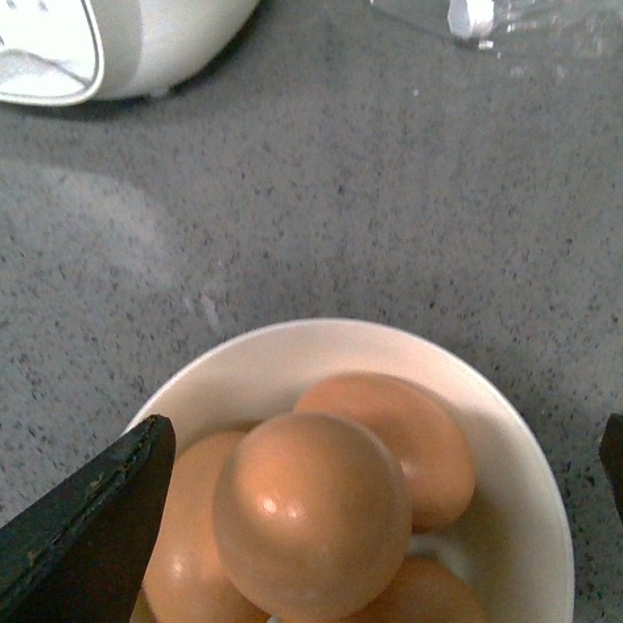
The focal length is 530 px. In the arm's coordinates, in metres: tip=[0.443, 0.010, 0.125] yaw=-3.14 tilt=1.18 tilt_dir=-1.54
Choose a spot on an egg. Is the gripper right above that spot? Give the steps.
Egg: at (313, 510)
Where the gripper would land: (377, 436)
Gap right in the picture ≈ -0.012 m
Gap up in the picture ≈ -0.015 m
Picture right, in the arm's axes = (cos(yaw), sin(yaw)) = (cos(-3.14), sin(-3.14)) = (-1.000, -0.002)
Picture up, in the arm's axes = (-sin(yaw), cos(yaw)) = (0.002, -1.000)
Move = gap right × picture right + gap up × picture up = -0.012 × (-1.000, -0.002) + (-0.015) × (0.002, -1.000) = (0.012, 0.015) m
Target = tip + move = (0.443, 0.010) + (0.012, 0.015) = (0.455, 0.025) m
Distance to move = √(0.012² + 0.015²) = 0.019 m
Lined up (within 0.02 m)? 0.019 < 0.02, so yes
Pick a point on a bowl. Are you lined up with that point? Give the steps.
Bowl: at (265, 375)
Where the gripper would land: (377, 436)
Gap right in the picture ≈ -0.032 m
Gap up in the picture ≈ 0.038 m
Picture right, in the arm's axes = (cos(yaw), sin(yaw)) = (cos(-3.14), sin(-3.14)) = (-1.000, -0.002)
Picture up, in the arm's axes = (-sin(yaw), cos(yaw)) = (0.002, -1.000)
Move = gap right × picture right + gap up × picture up = -0.032 × (-1.000, -0.002) + 0.038 × (0.002, -1.000) = (0.032, -0.038) m
Target = tip + move = (0.443, 0.010) + (0.032, -0.038) = (0.475, -0.028) m
Distance to move = √(0.032² + (-0.038)²) = 0.050 m
Lined up (within 0.02 m)? 0.050 ≥ 0.02, so no
